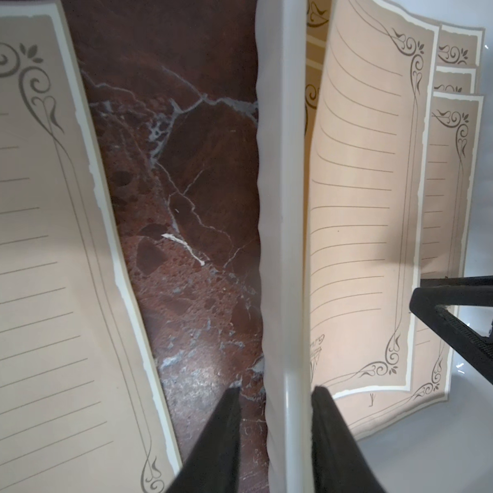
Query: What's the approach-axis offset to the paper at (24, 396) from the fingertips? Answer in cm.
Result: 2.4 cm.
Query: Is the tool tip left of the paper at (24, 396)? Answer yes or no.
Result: no
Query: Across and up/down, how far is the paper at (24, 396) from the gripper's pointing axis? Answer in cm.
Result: 11.9 cm left; 3.0 cm down.
